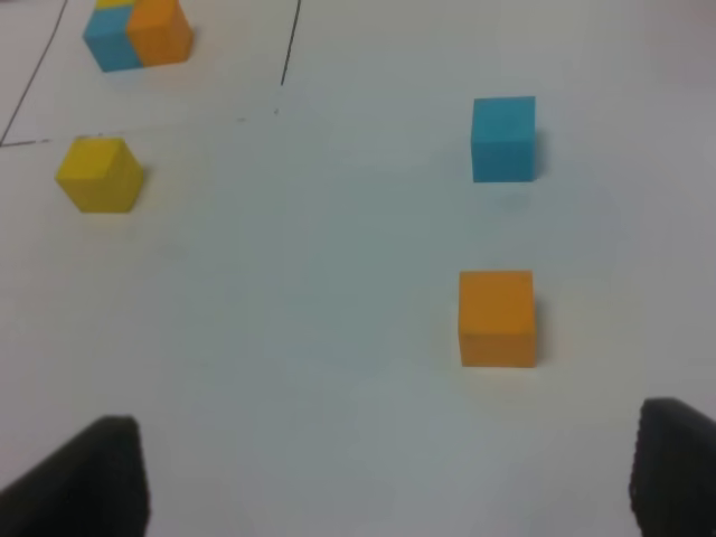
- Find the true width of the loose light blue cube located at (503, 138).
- 4.0 centimetres
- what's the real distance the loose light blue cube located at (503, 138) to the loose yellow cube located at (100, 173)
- 28.4 centimetres
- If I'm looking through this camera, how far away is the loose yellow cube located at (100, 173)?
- 48.7 centimetres
